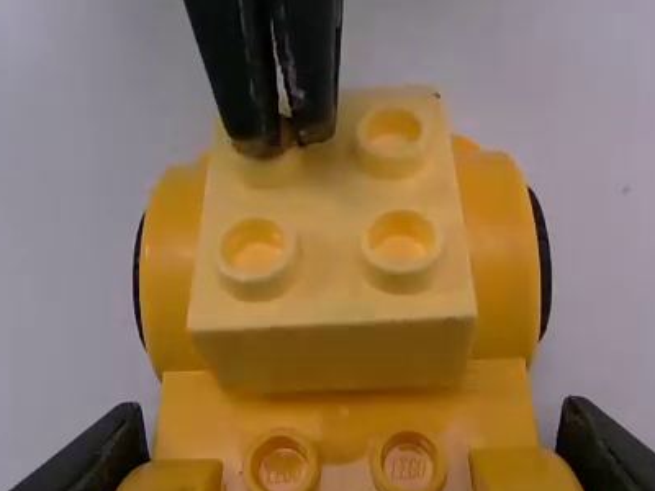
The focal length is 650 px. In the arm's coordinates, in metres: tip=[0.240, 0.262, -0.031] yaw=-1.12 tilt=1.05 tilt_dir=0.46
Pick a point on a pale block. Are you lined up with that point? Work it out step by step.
Pale block: at (334, 359)
Where the gripper would land if lowered straight down: (355, 439)
Gap right in the image ~ -0.002 m
Gap up in the image ~ 0.003 m
Image right, in the arm's axes = (cos(yaw), sin(yaw)) = (cos(-1.12), sin(-1.12)) = (0.436, -0.900)
Image up, in the arm's axes = (-sin(yaw), cos(yaw)) = (0.900, 0.436)
Move = gap right * image right + gap up * image up = -0.002 * (0.436, -0.900) + 0.003 * (0.900, 0.436) = (0.002, 0.003) m
Goal = tip + move = (0.240, 0.262) + (0.002, 0.003) = (0.242, 0.265) m
Length of the move = sqrt(0.002**2 + 0.003**2) = 0.004 m
Lined up (within 0.02 m)? 0.004 < 0.02, so yes
